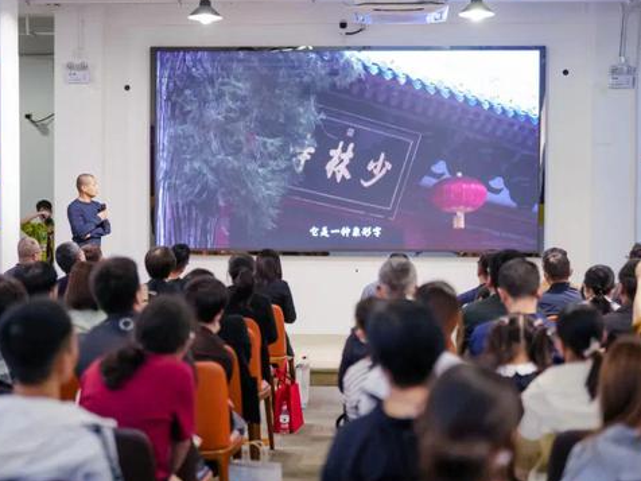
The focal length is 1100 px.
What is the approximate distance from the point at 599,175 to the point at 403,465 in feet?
28.4

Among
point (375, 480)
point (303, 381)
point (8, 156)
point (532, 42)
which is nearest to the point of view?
point (375, 480)

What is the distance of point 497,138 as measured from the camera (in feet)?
34.4

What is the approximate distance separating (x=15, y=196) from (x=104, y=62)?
2190mm

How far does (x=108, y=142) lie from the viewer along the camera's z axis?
1089cm

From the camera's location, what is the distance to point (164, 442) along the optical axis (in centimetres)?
328

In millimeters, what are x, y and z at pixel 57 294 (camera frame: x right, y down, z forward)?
(-1369, 280, 5710)

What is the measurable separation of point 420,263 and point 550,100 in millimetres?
2002

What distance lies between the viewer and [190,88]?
35.0ft

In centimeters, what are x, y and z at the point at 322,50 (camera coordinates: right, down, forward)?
(2, -183, 1061)

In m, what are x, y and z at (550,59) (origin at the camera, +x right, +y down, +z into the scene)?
(2.21, -1.74, 10.61)

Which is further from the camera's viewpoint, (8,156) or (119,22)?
(119,22)

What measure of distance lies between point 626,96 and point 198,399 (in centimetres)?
746

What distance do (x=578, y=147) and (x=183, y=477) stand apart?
25.6ft

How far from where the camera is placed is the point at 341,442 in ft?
8.14

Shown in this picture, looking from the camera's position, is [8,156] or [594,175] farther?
[594,175]

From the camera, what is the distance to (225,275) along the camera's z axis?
10.7 m

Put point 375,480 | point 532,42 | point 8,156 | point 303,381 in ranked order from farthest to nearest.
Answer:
point 532,42
point 8,156
point 303,381
point 375,480

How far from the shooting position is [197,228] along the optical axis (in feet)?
35.1

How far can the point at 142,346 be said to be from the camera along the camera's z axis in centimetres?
333

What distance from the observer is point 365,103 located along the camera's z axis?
10.6m

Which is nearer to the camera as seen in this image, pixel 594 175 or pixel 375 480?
pixel 375 480

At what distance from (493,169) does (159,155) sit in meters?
3.23
